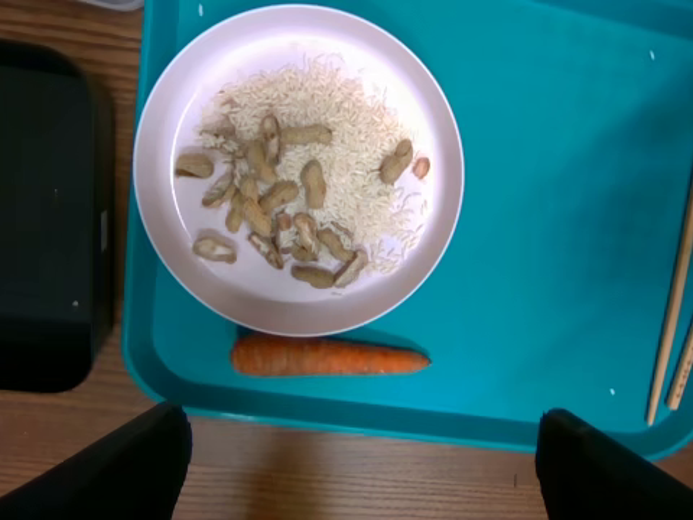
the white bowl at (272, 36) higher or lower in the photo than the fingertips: higher
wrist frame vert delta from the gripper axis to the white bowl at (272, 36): 7 cm up
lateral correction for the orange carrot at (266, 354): left
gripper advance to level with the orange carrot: 16 cm
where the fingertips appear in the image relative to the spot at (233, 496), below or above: above
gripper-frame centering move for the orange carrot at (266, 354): 6 cm left and 11 cm down
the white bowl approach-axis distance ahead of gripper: 21 cm
